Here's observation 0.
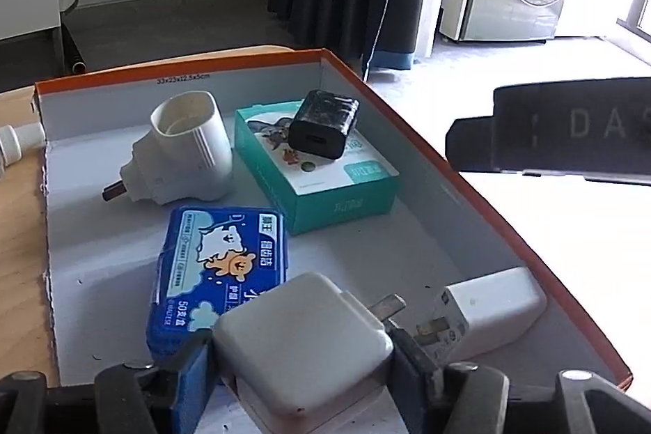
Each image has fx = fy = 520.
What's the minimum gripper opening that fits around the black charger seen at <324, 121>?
approximately 3.3 centimeters
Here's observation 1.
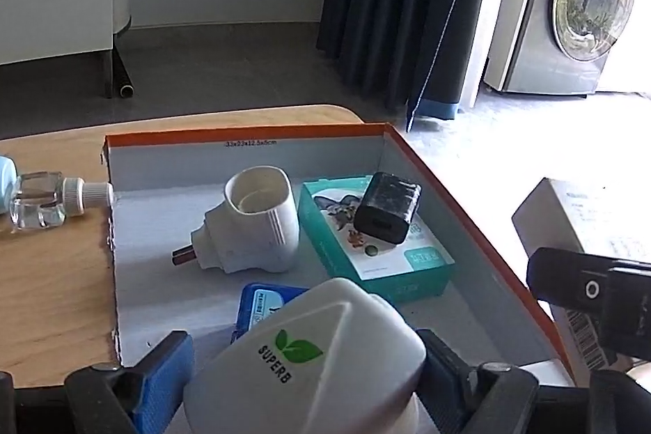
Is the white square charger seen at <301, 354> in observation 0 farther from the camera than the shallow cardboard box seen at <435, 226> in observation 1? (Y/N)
N
